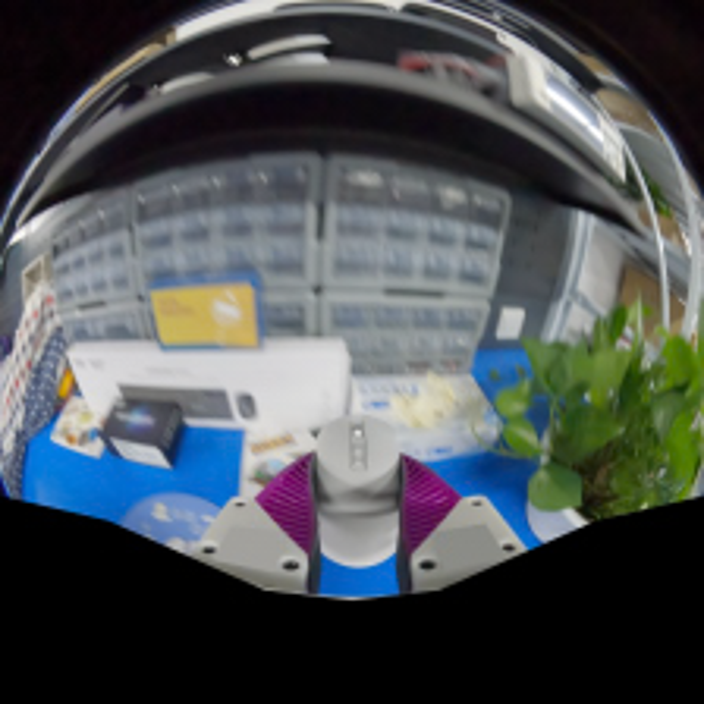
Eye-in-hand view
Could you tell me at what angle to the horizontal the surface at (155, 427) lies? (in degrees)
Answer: 2 degrees
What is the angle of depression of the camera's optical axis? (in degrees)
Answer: 32 degrees
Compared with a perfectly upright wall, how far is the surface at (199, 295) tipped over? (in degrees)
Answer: 3 degrees
